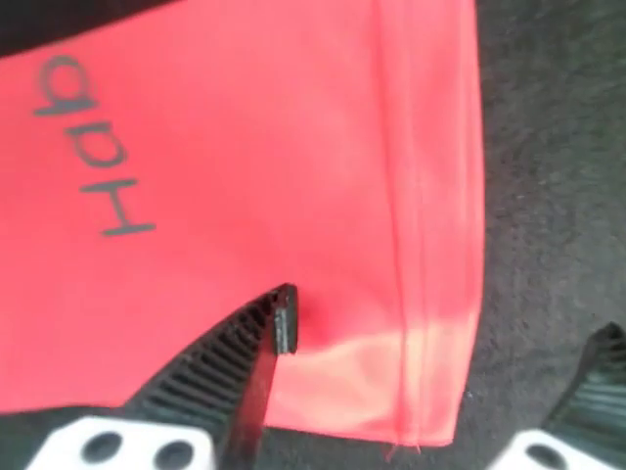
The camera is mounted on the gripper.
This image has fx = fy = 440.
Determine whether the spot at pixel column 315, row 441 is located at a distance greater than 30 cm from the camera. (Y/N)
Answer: N
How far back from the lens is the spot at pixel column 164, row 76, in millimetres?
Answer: Close to 131 mm.
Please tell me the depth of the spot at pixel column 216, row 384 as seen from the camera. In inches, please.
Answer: Looks like 3.7 in.
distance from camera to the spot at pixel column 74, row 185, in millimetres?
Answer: It's about 141 mm away.
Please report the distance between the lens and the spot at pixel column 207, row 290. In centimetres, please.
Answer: Roughly 14.8 cm from the viewpoint.
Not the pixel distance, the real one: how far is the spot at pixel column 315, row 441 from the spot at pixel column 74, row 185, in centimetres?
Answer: Best guess: 12.9 cm.
